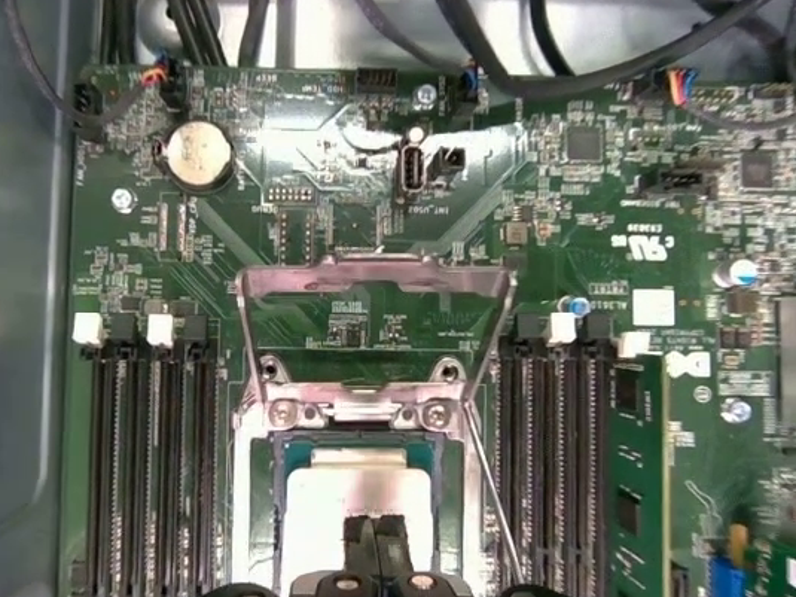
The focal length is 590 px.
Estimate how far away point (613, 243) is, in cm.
19.0
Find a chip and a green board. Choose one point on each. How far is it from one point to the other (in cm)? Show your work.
Chip: pixel (583, 139), depth ≈ 19.2 cm
Green board: pixel (610, 200), depth ≈ 19.1 cm
Offset in the image plane ≈ 2.2 cm
Depth offset = 19.2 - 19.1 = 0.1 cm
Distance = √(offset in the image plane² + depth offset²) = √(2.2² + 0.1²) = 2.2 cm
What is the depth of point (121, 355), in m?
0.176
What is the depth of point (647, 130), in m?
0.193
